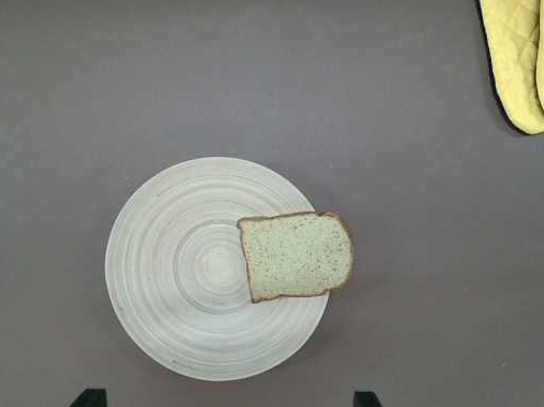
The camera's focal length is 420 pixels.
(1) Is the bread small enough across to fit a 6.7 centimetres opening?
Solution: no
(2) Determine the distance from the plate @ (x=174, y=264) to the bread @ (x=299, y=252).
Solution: 17.3 centimetres
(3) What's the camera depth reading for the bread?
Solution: 53.2 centimetres
